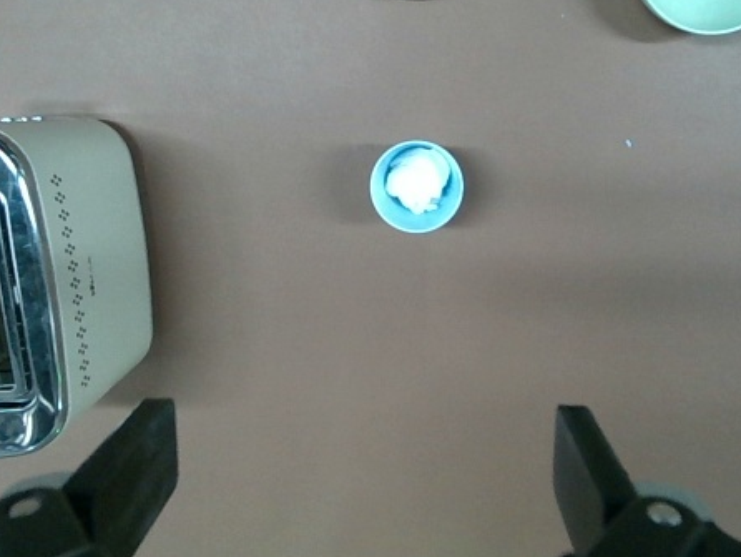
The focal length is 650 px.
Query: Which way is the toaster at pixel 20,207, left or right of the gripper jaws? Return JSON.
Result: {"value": "left"}
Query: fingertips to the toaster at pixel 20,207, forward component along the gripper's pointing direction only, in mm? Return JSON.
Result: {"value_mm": 290}
